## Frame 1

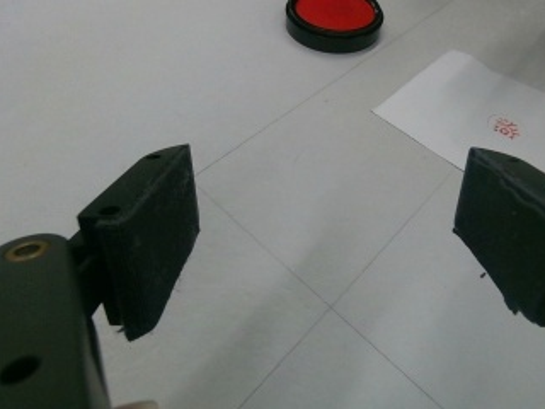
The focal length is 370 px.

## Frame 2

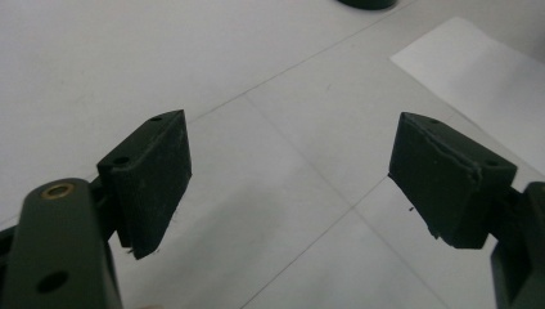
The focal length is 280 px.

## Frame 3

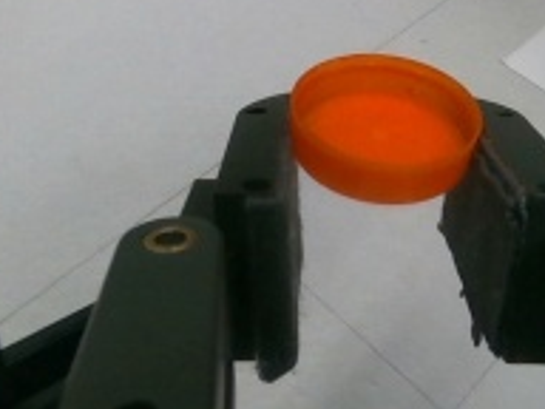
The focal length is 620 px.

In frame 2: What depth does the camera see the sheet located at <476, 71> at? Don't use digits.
Twenty centimetres.
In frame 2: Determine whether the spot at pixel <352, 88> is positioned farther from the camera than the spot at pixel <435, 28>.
No.
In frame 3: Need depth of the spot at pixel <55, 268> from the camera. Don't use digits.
Sixteen centimetres.
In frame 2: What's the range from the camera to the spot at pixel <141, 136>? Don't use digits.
Eight centimetres.
